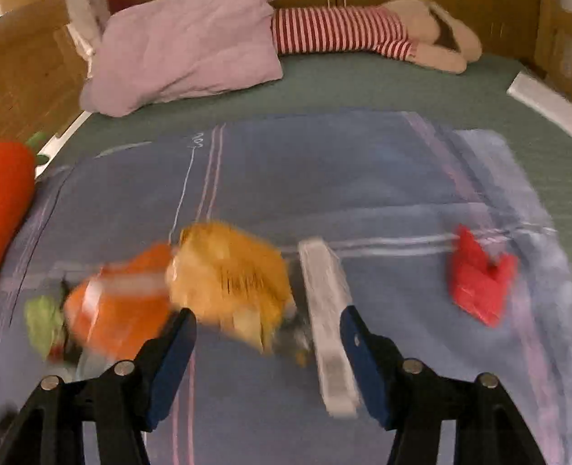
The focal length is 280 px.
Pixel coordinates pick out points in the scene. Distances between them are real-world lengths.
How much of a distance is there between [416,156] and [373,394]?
35.8 cm

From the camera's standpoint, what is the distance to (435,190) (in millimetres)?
313

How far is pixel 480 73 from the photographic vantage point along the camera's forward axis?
60.2cm

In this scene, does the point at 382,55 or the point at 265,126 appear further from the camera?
the point at 382,55

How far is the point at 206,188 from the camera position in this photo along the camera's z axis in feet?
1.157

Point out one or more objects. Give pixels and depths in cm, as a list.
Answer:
- striped plush toy (365, 33): 62.2 cm
- red wrapper (481, 283): 20.1 cm
- yellow packet (229, 283): 18.7 cm
- white wrapper (327, 319): 19.6 cm
- pink pillow (184, 46): 52.2 cm

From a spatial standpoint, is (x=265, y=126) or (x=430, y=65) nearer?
(x=265, y=126)

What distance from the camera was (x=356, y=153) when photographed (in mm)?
367

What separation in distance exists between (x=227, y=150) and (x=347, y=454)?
0.405 meters

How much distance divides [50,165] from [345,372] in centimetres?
75.6

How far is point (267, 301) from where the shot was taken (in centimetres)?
16.9

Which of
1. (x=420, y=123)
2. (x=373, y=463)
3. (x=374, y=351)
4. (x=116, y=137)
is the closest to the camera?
(x=374, y=351)

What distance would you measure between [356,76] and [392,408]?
0.650 m

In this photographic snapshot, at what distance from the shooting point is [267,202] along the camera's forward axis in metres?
0.325

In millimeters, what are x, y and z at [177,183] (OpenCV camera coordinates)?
(-151, -69, 367)

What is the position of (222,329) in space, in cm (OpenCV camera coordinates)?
(-5.6, 8.7, 23.5)

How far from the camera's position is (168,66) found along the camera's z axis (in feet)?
1.713

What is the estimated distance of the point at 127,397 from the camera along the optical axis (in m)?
0.060
